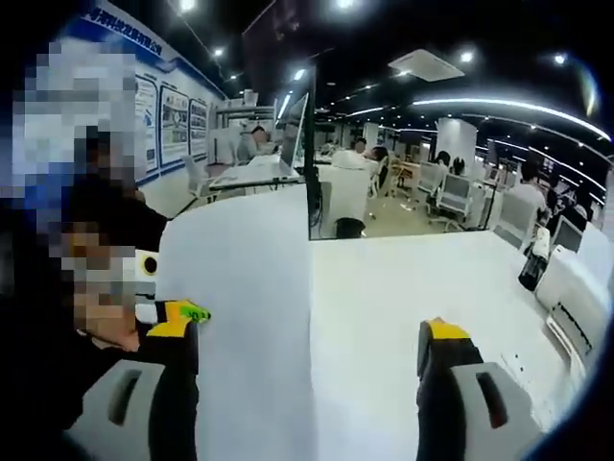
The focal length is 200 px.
depth at the spot at <191, 346> = 7.9 cm
the spot at <409, 348> camera range = 23.4 cm
depth of the spot at <193, 138> = 276.2 cm
